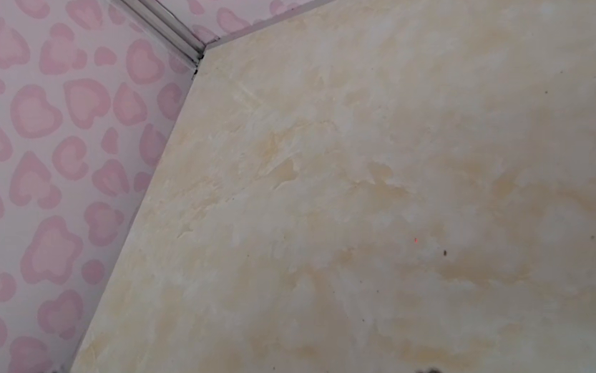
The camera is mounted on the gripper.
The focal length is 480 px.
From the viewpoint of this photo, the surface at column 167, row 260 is 0.56 meters away.
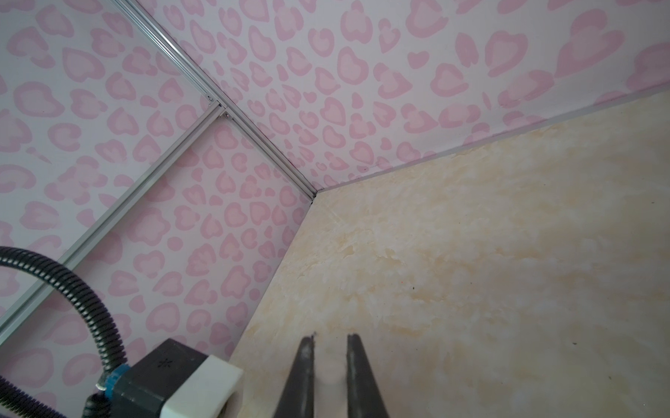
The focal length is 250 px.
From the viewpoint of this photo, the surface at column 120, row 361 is 0.13 meters away.
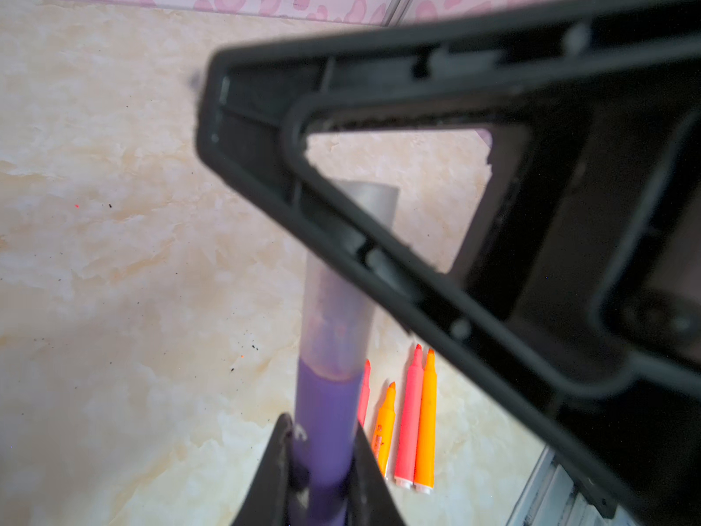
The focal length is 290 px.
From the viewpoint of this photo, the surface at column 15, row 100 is 0.24 meters away.
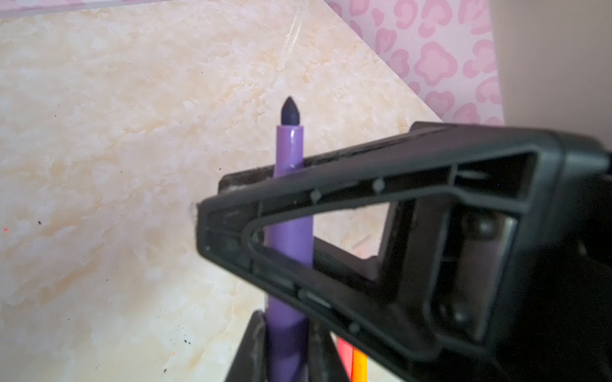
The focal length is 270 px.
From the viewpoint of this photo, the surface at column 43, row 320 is 0.22 meters away.
